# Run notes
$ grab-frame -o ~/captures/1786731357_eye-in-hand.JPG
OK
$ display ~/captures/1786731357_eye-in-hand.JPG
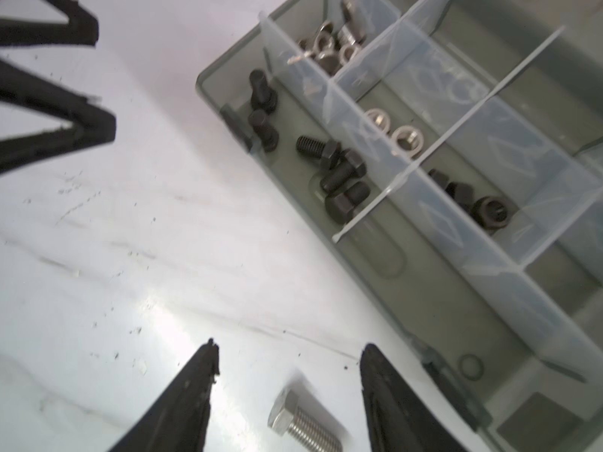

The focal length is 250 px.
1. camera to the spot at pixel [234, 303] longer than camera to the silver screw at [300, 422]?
yes
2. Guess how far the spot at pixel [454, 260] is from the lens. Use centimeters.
19 centimeters
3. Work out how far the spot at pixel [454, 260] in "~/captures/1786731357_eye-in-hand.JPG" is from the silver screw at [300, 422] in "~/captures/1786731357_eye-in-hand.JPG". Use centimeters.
15 centimeters
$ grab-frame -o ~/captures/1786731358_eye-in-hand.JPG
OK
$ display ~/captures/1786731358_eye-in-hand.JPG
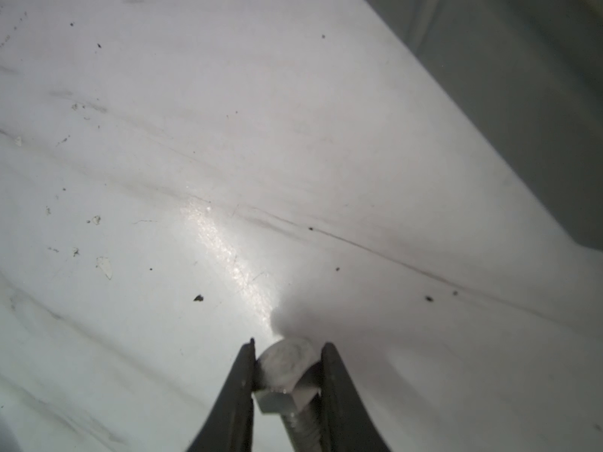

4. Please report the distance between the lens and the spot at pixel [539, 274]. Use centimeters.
9 centimeters
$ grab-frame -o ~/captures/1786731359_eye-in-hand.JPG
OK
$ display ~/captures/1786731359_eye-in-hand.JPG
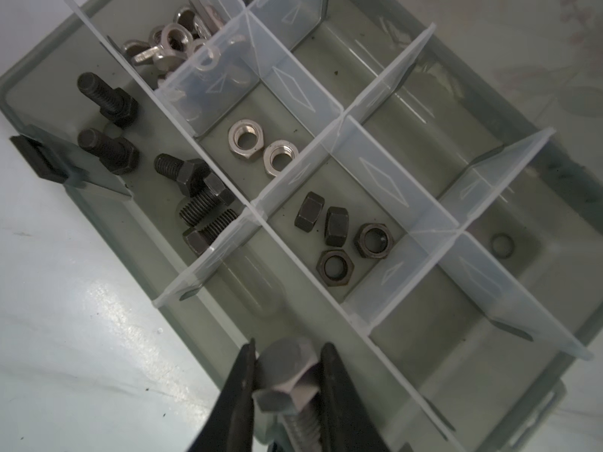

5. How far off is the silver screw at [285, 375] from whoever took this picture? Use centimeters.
8 centimeters
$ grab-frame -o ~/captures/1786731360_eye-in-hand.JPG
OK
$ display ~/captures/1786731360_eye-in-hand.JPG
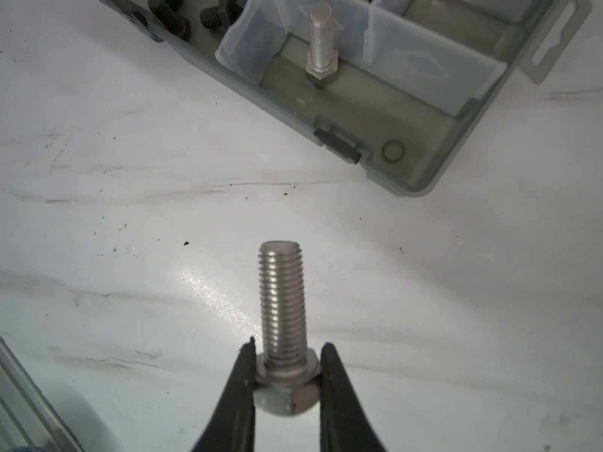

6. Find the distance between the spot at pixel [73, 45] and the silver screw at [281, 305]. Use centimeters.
37 centimeters
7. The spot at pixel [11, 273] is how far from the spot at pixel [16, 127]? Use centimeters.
16 centimeters
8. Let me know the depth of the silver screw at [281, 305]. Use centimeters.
8 centimeters
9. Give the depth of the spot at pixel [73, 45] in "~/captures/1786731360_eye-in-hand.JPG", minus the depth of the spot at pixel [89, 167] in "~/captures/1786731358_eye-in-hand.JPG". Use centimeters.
13 centimeters
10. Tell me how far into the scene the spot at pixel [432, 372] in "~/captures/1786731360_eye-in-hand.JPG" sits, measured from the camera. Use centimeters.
18 centimeters
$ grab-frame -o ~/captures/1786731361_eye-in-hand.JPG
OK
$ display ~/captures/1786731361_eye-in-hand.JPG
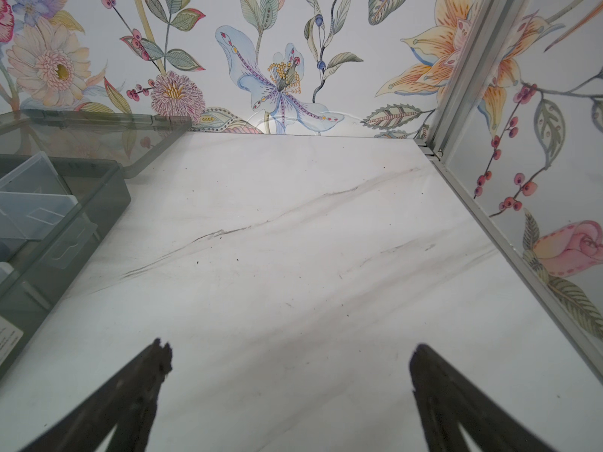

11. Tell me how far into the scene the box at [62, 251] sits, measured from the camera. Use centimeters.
18 centimeters
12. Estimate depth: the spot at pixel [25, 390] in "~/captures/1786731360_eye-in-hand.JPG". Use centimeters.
26 centimeters
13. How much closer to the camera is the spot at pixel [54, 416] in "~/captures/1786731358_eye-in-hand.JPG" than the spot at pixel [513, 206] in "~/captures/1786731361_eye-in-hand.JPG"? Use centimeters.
19 centimeters
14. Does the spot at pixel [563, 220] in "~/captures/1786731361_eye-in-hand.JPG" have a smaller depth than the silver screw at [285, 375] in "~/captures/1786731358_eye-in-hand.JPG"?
no
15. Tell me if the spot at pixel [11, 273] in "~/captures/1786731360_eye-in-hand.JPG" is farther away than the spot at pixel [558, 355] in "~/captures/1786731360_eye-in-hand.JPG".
yes
